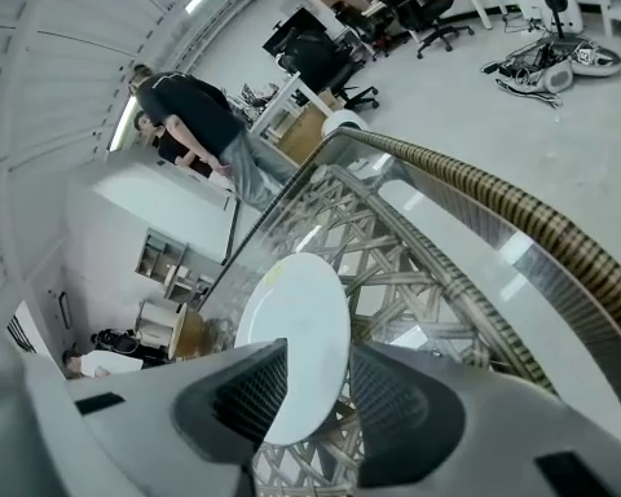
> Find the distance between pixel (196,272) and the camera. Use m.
I'd say 2.527 m.
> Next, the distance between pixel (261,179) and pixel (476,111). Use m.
Just about 1.380 m.
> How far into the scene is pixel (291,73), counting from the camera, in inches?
Estimated at 66.5 in.
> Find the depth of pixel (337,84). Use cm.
144.4 cm or so.
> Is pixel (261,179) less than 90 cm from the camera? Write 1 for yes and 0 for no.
0
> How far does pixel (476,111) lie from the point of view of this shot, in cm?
The depth is 75.0 cm.
